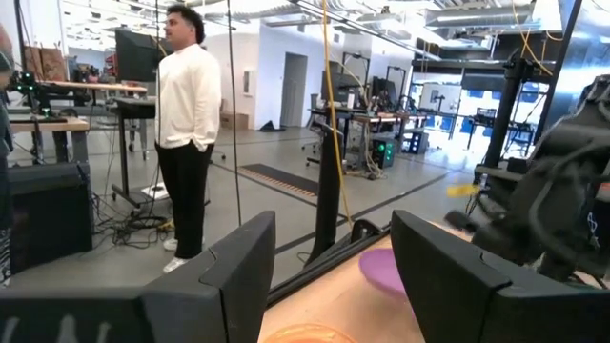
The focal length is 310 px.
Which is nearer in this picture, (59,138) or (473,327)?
(473,327)

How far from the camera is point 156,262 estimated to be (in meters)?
2.112

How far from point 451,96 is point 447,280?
5447 millimetres

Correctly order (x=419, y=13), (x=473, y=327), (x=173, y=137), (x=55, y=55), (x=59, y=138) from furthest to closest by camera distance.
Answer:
(x=419, y=13)
(x=55, y=55)
(x=59, y=138)
(x=173, y=137)
(x=473, y=327)

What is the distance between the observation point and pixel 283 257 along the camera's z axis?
2.279 meters

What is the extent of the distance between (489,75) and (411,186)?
2140 mm

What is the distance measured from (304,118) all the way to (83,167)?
4.947 metres

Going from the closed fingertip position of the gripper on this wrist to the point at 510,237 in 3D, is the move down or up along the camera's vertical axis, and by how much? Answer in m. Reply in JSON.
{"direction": "down", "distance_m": 0.058}

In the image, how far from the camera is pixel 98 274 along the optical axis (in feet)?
6.321

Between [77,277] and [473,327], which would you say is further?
[77,277]

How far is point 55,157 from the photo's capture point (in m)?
2.475

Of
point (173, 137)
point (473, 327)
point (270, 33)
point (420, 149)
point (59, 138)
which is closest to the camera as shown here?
point (473, 327)

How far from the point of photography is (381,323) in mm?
507

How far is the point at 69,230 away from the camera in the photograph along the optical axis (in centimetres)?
203.4

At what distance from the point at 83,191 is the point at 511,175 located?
240.2 centimetres

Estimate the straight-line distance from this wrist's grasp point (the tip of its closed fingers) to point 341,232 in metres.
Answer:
2.614

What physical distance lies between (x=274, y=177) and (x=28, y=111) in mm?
2533

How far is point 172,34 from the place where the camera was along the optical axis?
1.743 metres

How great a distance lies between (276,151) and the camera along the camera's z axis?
5.420m

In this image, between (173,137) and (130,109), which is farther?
(130,109)

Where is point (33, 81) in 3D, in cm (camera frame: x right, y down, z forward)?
(-198.6, -67.6, 221.4)

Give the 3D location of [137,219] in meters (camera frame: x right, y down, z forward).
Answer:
(-1.447, 0.383, 2.612)

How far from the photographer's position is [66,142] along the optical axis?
2370 millimetres

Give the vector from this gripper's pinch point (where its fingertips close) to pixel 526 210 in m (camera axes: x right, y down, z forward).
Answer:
(0.236, 0.021, 0.234)

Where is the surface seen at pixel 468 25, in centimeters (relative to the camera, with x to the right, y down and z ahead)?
(248.0, -230.5, 471.1)

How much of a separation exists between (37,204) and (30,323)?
2.452m

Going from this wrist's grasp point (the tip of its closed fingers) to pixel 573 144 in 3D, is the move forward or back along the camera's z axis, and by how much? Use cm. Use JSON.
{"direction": "forward", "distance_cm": 25.2}
